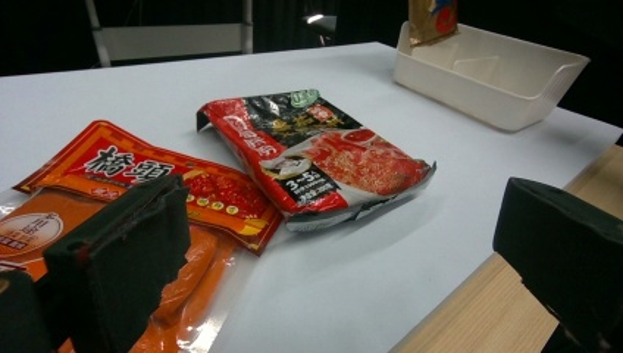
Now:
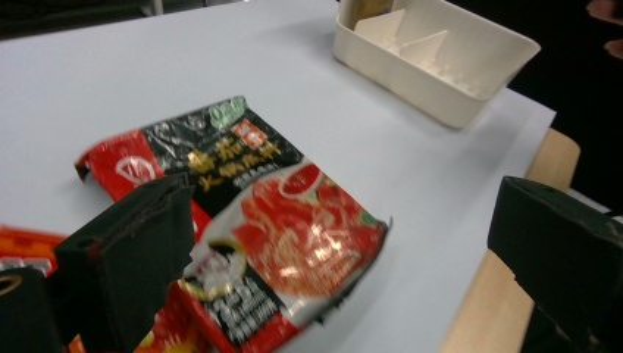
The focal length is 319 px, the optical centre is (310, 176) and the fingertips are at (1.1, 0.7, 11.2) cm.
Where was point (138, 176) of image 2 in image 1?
[237, 126]
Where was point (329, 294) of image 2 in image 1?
[376, 193]
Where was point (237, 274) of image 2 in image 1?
[304, 168]
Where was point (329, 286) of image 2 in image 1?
[377, 188]
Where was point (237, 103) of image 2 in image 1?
[312, 93]
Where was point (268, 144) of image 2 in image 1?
[334, 118]
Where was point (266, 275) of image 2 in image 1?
[327, 171]
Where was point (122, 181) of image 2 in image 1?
[226, 125]
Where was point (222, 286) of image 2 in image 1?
[293, 172]
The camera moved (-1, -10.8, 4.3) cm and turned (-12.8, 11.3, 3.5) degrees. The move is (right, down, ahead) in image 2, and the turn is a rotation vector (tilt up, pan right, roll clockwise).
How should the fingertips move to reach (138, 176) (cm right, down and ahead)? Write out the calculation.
Same point in image 1: (237, 126)
Lens distortion: small
With the camera's turn undone = (237, 126) rotated by (12.8, -11.3, -3.5) degrees = (153, 50)
Shift in y = 50 - 176 = -126 px
Pixels from centre = 50 - 176 = -126 px
Depth = (focal length * move down - pixels from centre * move ahead) / shift = (319 * (-10.8) - (-126) * 4.3) / (-126) = (-3445.2 - (-541.8)) / (-126) = -2903.4 / (-126) = 23.0 cm
Right of the camera = (x - centre x) * depth / focal length = (138 - 310) * 23.0 / 319 = -12.4 cm
Down from the camera = (y - centre y) * depth / focal length = (176 - 176) * 23.0 / 319 = 0.0 cm
Offset = (right, down, depth) - fingertips = (-12.4, 0.0, 23.0) - (1.1, 0.7, 11.2) = (-13.5, -0.7, 11.8) cm
Would the fingertips close on that exact spot? no
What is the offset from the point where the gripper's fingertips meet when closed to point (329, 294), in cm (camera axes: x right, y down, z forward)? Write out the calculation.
Same point in image 1: (376, 193)
Lens distortion: small
With the camera's turn undone = (376, 193) rotated by (12.8, -11.3, -3.5) degrees = (311, 119)
Shift in y = 119 - 294 = -175 px
Pixels from centre = 119 - 176 = -57 px
Depth = (focal length * move down - pixels from centre * move ahead) / shift = (319 * (-10.8) - (-57) * 4.3) / (-175) = (-3445.2 - (-245.1)) / (-175) = -3200.1 / (-175) = 18.3 cm
Right of the camera = (x - centre x) * depth / focal length = (329 - 310) * 18.3 / 319 = 1.1 cm
Down from the camera = (y - centre y) * depth / focal length = (294 - 176) * 18.3 / 319 = 6.8 cm
Offset = (right, down, depth) - fingertips = (1.1, 6.8, 18.3) - (1.1, 0.7, 11.2) = (0.0, 6.1, 7.1) cm
Would the fingertips close on that exact spot? no
